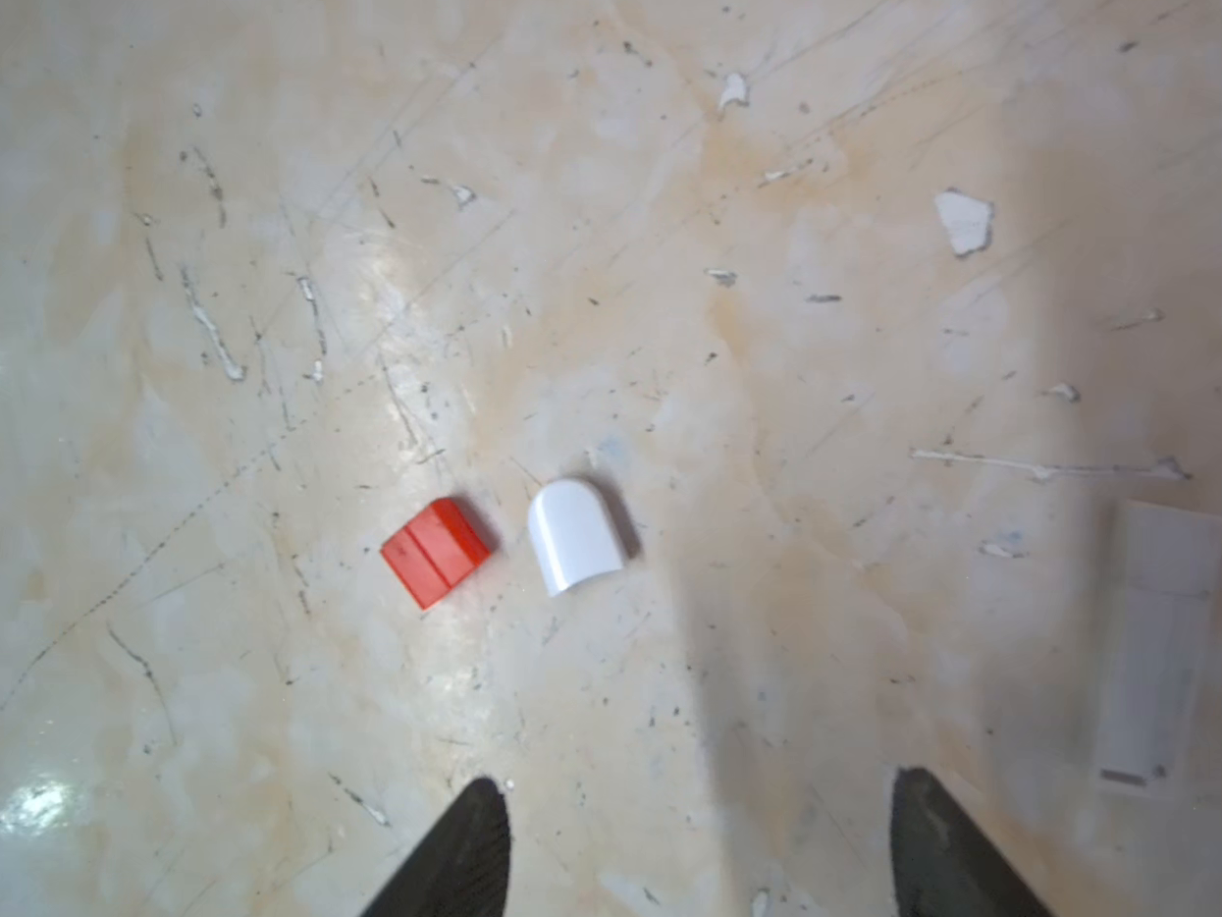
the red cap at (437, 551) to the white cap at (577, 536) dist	3.0 cm
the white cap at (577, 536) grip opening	1.8 cm
